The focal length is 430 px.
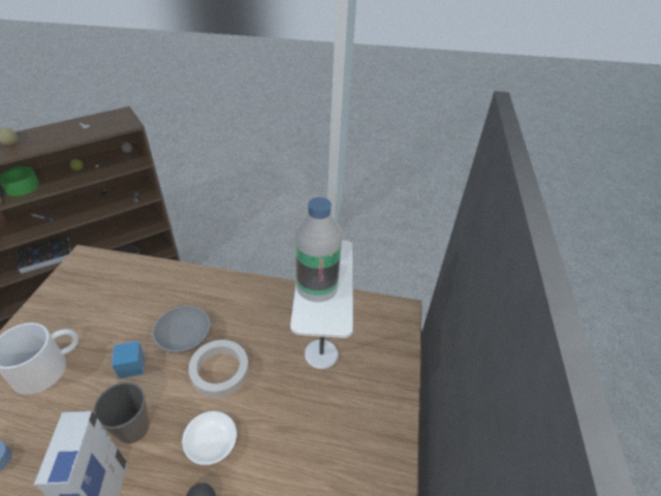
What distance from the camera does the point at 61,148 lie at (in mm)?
1353

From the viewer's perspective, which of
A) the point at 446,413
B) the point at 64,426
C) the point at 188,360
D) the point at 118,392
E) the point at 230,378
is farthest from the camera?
the point at 188,360

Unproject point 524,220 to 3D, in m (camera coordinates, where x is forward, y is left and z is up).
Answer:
(0.417, -0.180, 0.026)

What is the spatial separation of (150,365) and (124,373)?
0.150 feet

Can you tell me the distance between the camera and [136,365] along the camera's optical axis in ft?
2.41

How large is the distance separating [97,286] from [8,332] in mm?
205

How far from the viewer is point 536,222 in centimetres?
40.7

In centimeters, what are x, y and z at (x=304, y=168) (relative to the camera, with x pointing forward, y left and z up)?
(270.7, 16.8, 49.4)

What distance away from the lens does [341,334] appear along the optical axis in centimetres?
59.7

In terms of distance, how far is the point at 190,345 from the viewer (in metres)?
0.80

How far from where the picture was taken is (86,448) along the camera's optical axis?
0.52 metres

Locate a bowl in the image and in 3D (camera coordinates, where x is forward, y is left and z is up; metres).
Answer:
[209,437], at (0.676, 0.193, -0.300)

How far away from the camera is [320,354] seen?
796mm

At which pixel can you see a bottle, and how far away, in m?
(318, 252), 0.570 m

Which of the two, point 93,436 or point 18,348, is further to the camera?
point 18,348

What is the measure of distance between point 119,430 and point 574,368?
1.958 ft

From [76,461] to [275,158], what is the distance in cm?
244.1

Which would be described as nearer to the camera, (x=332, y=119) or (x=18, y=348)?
(x=18, y=348)

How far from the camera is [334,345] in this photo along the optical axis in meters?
0.81
